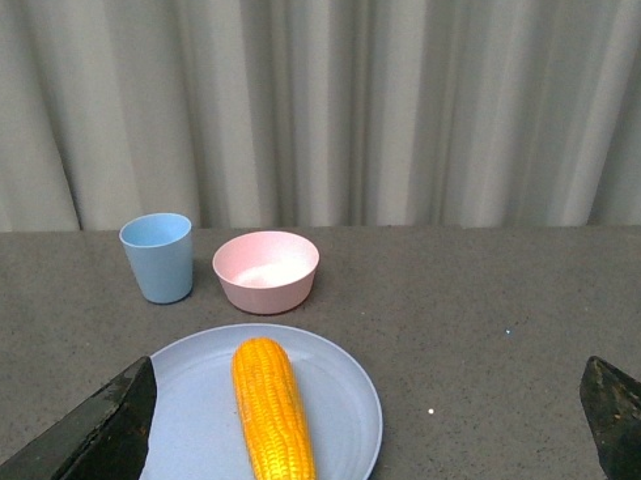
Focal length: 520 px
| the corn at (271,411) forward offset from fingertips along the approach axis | 20.0 cm |
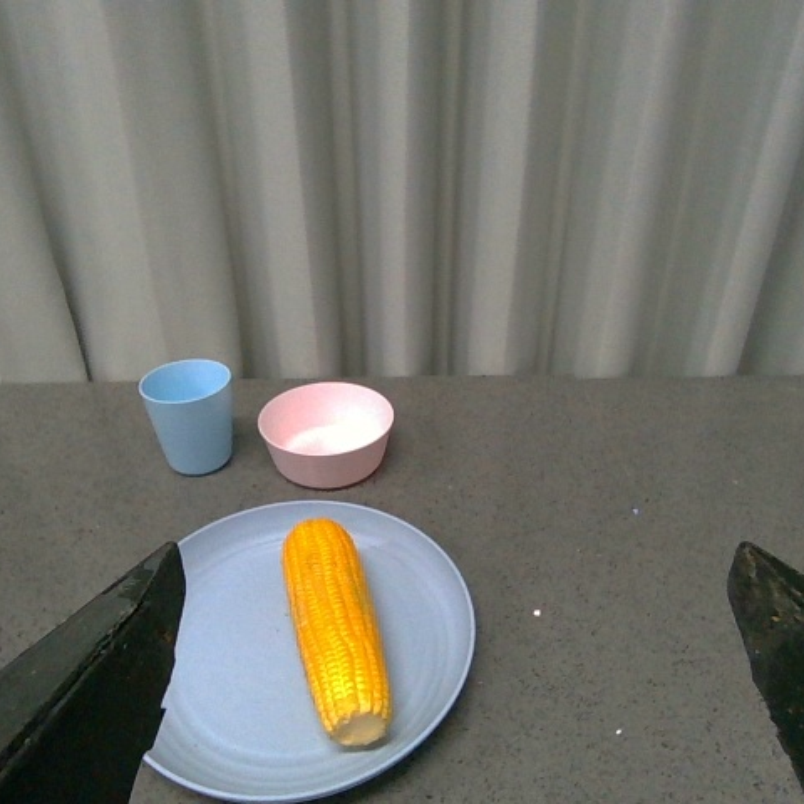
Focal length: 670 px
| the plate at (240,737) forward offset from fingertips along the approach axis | 15.0 cm |
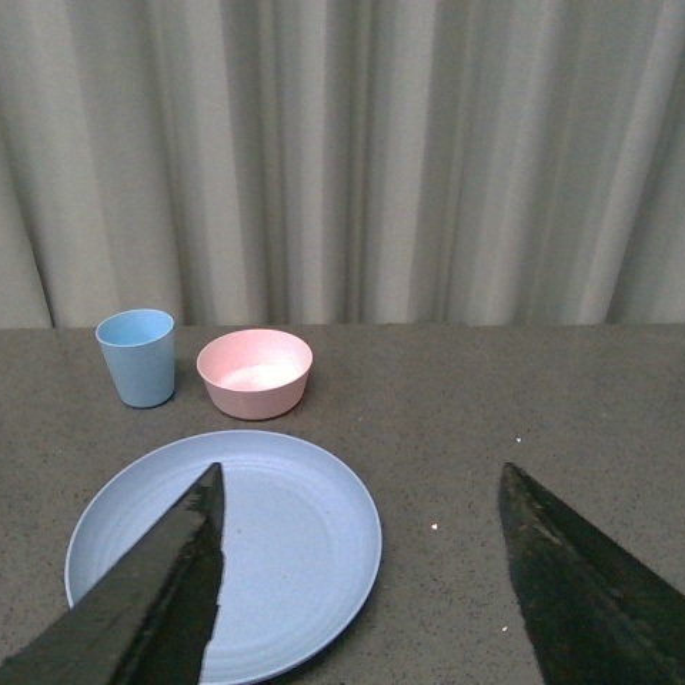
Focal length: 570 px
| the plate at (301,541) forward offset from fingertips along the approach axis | 22.0 cm |
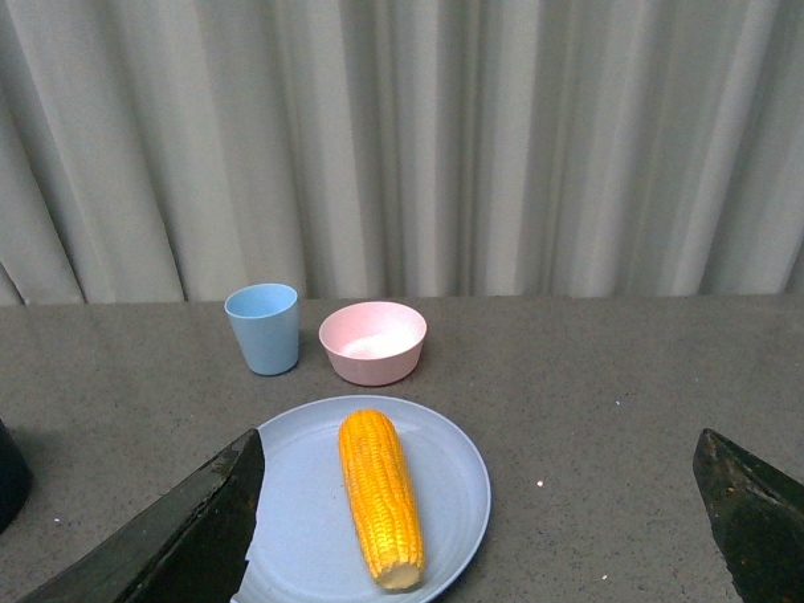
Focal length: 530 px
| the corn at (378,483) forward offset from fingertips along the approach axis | 20.2 cm |
